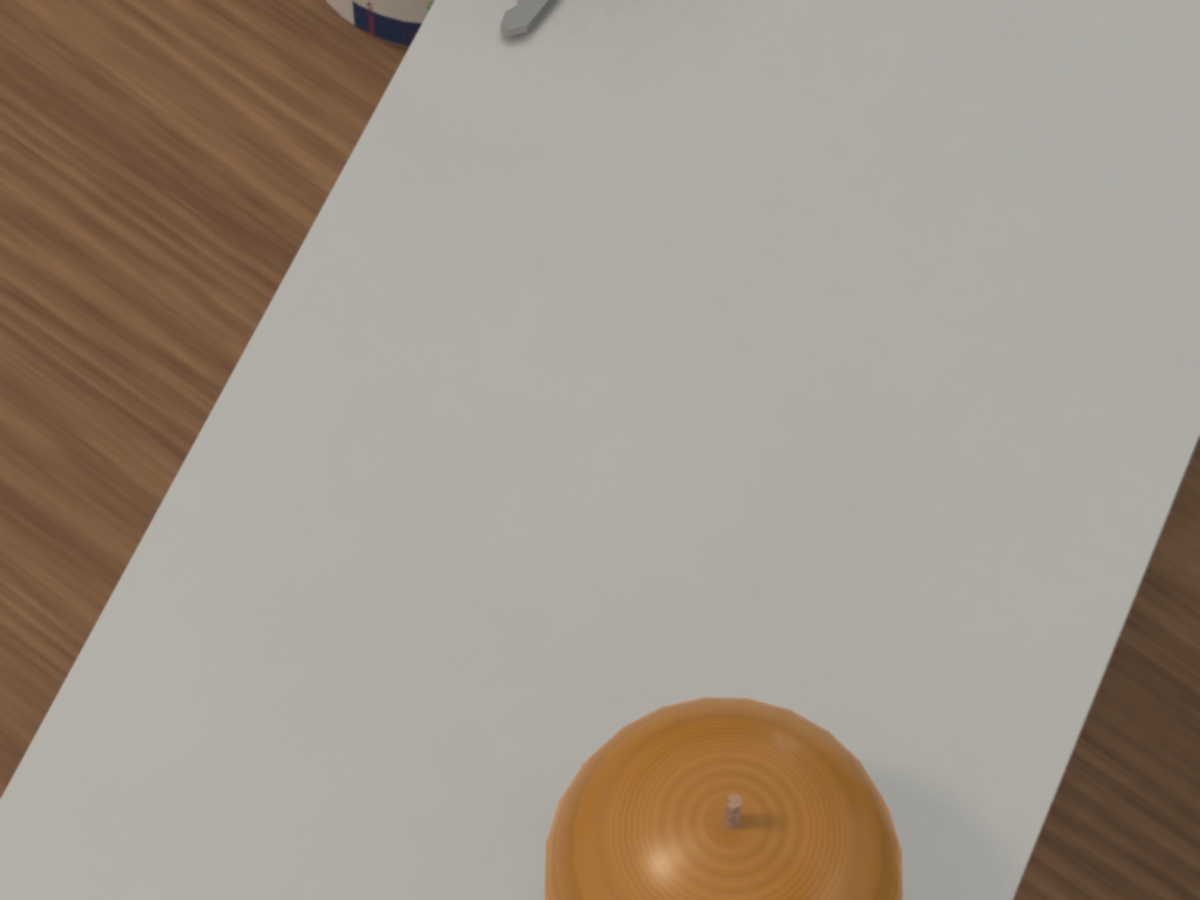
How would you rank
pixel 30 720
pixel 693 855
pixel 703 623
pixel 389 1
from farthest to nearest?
pixel 389 1 → pixel 30 720 → pixel 703 623 → pixel 693 855

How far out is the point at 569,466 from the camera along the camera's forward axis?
0.648 m

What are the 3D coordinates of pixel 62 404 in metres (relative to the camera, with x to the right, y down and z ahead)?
(-0.138, -0.012, 0.888)

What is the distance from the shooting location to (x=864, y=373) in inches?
25.87

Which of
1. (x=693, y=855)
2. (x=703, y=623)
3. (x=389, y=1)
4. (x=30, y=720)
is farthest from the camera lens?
(x=389, y=1)

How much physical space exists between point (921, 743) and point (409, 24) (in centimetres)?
35.5

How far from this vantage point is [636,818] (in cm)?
56.3

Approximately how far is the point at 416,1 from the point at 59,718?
0.333 m

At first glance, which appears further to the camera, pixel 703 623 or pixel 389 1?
pixel 389 1

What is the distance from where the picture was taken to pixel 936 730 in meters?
0.626

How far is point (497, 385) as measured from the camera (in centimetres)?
65.5

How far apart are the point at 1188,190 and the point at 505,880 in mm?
193

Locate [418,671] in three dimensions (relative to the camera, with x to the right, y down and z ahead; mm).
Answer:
(-33, 40, 630)

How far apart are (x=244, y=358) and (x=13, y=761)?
0.225m

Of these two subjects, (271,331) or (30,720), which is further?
(30,720)

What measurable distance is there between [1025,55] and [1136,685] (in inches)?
8.86

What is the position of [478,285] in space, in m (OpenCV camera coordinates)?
(-0.023, -0.031, 0.664)

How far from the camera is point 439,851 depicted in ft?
2.018

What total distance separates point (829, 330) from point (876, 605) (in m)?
0.057

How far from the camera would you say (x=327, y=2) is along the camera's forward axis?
3.069 feet

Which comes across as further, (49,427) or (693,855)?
(49,427)

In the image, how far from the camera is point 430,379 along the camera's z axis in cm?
65.5

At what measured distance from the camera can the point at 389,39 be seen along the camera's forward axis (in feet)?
3.051
